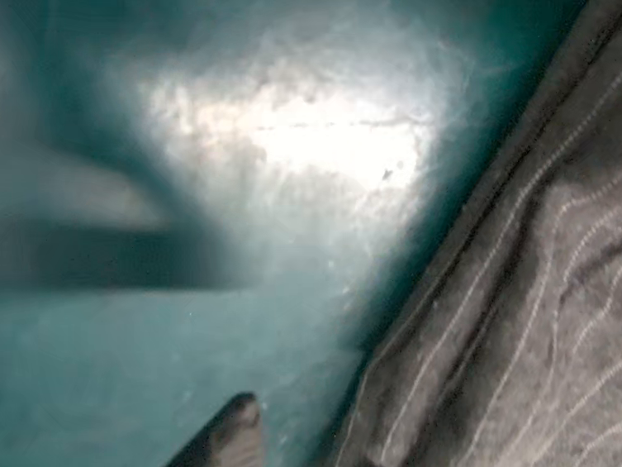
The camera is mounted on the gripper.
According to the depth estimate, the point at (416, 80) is 97mm from the camera.
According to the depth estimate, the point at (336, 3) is 85mm from the camera.
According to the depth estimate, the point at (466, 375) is 119mm from the camera.
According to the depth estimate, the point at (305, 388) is 144mm from the camera.
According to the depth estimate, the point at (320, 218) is 112mm from the camera.
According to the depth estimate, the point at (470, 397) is 119mm from the camera.
